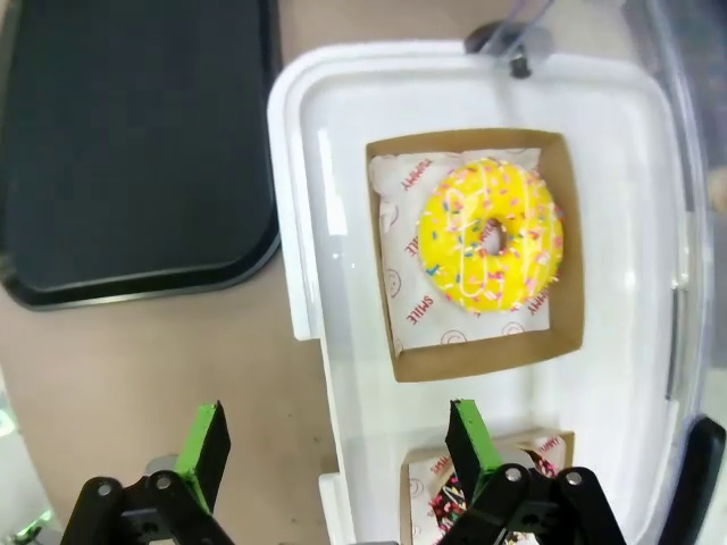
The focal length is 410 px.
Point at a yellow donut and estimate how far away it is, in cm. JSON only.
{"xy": [489, 190], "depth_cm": 22.7}
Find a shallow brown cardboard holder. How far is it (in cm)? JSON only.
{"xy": [440, 362], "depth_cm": 25.4}
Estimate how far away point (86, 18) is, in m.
0.24
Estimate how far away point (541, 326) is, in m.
0.27
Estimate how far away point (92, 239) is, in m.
0.26
